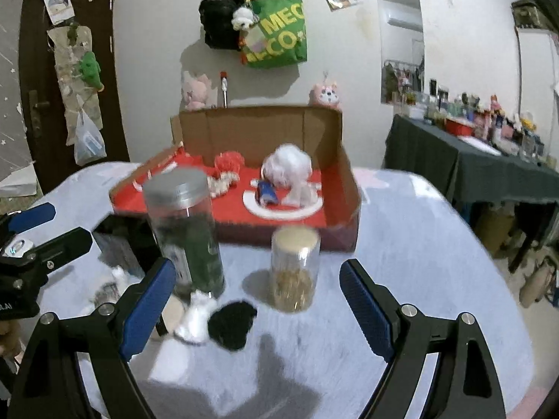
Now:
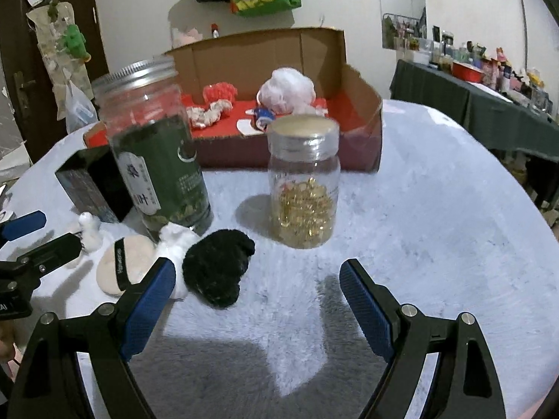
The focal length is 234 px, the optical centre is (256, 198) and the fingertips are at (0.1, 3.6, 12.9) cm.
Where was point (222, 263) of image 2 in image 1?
[236, 324]
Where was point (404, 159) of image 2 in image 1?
[379, 238]
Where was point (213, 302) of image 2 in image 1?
[230, 347]
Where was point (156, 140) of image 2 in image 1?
[192, 234]
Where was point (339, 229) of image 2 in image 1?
[317, 301]
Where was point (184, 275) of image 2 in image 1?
[208, 329]
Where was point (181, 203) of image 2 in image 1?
[206, 279]
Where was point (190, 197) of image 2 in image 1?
[213, 275]
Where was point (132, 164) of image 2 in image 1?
[175, 253]
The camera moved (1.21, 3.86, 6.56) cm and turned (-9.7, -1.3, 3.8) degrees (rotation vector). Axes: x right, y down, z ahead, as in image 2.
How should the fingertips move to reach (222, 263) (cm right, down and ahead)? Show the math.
In image 1: (236, 324)
Lens distortion: noticeable, but triangulation still works here
Corrected for the turn = (236, 324) rotated by (9.7, 1.3, -3.8) degrees = (249, 277)
Disparity in x = 249 - 222 = 27 px
Pixels from centre = 249 - 256 = -7 px
Depth = (focal length * move right - pixels from centre * move ahead) / disparity = (234 * 1.21 - (-7) * 6.56) / 27 = (283.14 - (-45.92)) / 27 = 329.06 / 27 = 12.2 cm
Right of the camera ≈ -1.8 cm
Down from the camera ≈ 3.6 cm
Offset = (right, down, depth) - fingertips = (-1.8, 3.6, 12.2) - (0.1, 3.6, 12.9) = (-1.9, 0.0, -0.7) cm
If I closed now, would that point be between the fingertips? yes
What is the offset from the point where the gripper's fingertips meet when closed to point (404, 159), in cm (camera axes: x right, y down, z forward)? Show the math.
In image 1: (379, 238)
Lens distortion: too large to triangulate
Estimated depth ≈ 21.6 cm
Right of the camera ≈ 16.3 cm
Down from the camera ≈ -4.2 cm
Offset = (right, down, depth) - fingertips = (16.3, -4.2, 21.6) - (0.1, 3.6, 12.9) = (16.2, -7.8, 8.7) cm
If I closed now, would that point be between the fingertips? no
